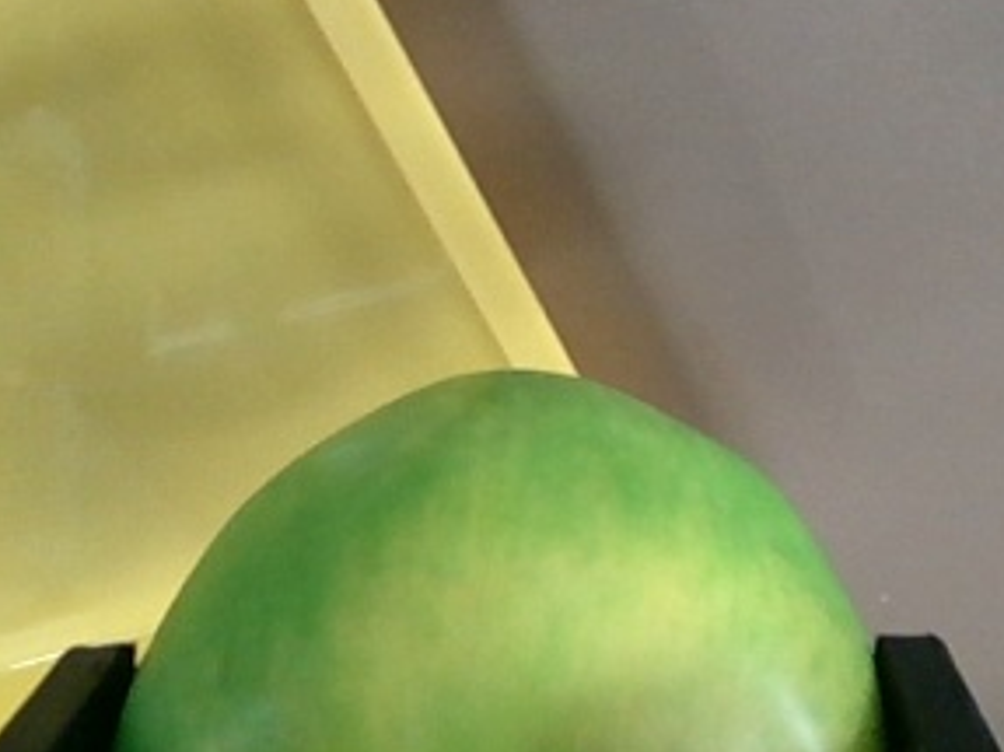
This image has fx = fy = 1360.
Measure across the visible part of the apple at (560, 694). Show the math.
Physical span ≈ 7.4 cm
Edges: (131, 694), (876, 694)
Span in pixels = 876 − 131 = 745 px
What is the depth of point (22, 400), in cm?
39.2
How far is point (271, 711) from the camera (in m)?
0.119
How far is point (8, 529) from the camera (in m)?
0.421
